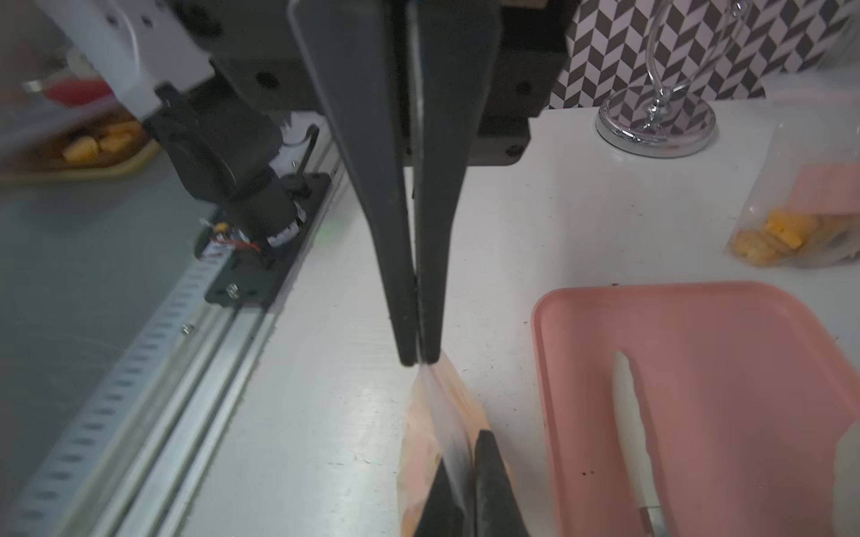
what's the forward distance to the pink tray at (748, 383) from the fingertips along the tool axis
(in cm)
Approx. 13.3 cm.

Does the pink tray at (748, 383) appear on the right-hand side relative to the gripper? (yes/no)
yes

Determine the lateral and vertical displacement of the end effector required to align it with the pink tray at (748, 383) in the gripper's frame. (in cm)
25.3 cm right and 10.2 cm down.

